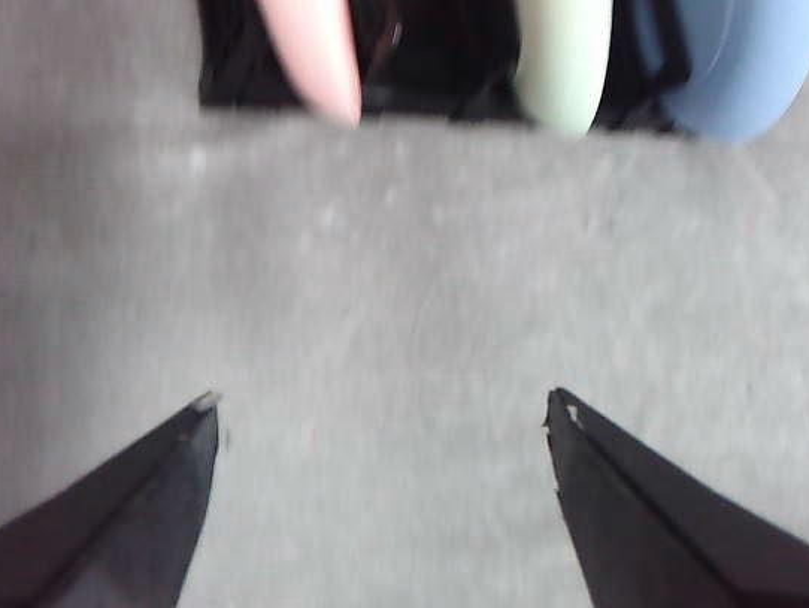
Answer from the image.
According to the wrist camera, the rack located at (x=418, y=56) sits relative to the claw's center line at 36 mm up.
The forward offset of the rack located at (x=418, y=56) from the gripper's fingertips along the tool axis is 337 mm.
Centering the tool tip on the rack located at (x=418, y=56) calls for a sideways translation of 20 mm right.
